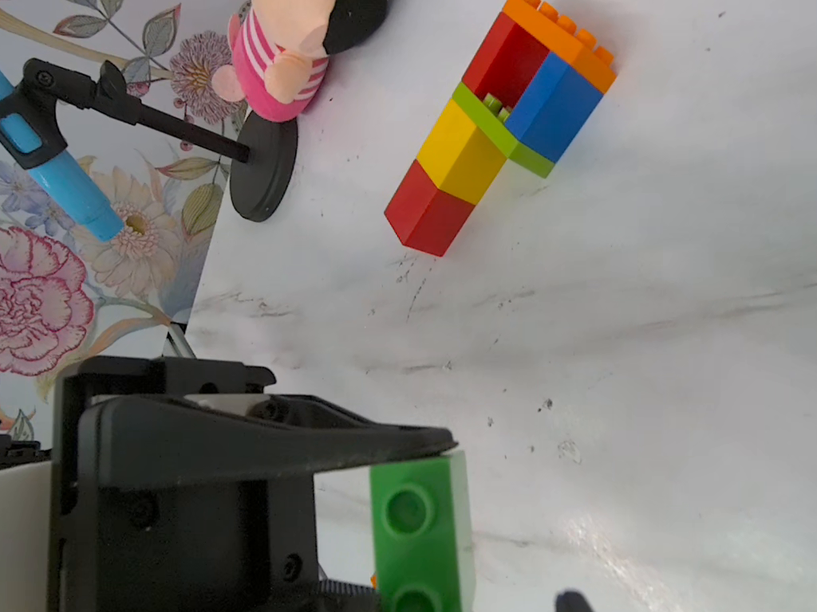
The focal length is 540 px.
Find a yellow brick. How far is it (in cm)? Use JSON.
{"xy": [460, 156], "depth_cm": 28.5}
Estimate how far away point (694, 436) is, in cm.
21.4
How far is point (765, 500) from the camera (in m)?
0.19
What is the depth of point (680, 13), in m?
0.24
